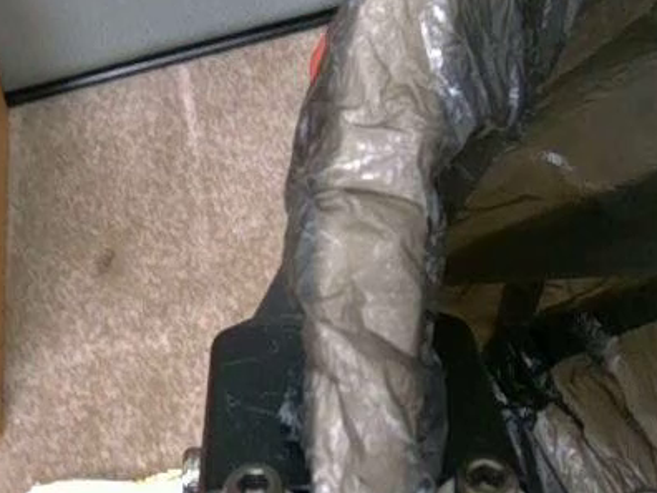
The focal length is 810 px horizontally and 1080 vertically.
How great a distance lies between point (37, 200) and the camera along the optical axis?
806 mm

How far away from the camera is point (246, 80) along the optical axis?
0.876 metres

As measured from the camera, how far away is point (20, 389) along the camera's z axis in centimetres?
69.5

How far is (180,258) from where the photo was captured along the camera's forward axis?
75.9 cm

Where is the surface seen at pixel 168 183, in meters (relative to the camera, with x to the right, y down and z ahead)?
(-0.163, -0.048, 0.806)

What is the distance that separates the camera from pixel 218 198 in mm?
795

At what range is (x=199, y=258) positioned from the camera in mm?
758

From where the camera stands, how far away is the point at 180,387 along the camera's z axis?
27.03 inches

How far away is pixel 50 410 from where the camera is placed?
68.2 cm

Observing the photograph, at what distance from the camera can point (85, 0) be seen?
82.5 cm
